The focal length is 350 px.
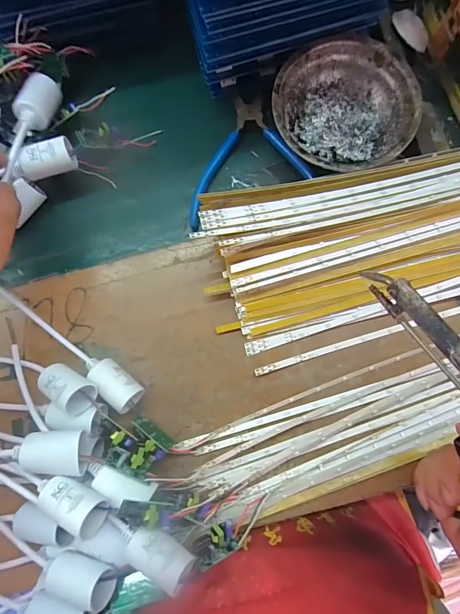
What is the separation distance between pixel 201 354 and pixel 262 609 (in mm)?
187

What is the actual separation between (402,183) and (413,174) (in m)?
0.014

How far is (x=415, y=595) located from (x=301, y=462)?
0.124 metres

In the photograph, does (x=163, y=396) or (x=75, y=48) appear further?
(x=75, y=48)

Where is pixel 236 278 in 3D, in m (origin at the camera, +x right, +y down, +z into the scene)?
(0.005, -0.024, 0.297)

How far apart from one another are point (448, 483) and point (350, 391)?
0.095m

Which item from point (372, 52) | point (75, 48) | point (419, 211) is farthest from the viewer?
point (75, 48)

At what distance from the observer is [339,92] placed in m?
0.352

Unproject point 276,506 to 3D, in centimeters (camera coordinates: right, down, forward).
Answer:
(3.9, 16.6, 29.6)

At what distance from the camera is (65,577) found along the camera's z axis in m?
0.250

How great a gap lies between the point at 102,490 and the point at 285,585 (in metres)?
0.146

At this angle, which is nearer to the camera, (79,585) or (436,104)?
(79,585)

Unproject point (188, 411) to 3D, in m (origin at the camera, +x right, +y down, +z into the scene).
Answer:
(-0.037, 0.094, 0.319)

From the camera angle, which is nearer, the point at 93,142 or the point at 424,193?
the point at 424,193

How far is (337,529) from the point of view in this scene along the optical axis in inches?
12.21

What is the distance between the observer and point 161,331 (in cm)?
33.1

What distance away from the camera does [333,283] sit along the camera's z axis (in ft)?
1.023

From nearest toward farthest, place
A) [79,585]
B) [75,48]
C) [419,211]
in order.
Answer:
[79,585], [419,211], [75,48]

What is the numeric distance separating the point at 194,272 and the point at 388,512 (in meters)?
0.321

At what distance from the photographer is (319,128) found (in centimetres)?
33.0

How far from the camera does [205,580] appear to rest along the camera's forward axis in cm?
25.9

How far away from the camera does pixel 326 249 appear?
295mm

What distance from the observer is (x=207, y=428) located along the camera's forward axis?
31.8 cm
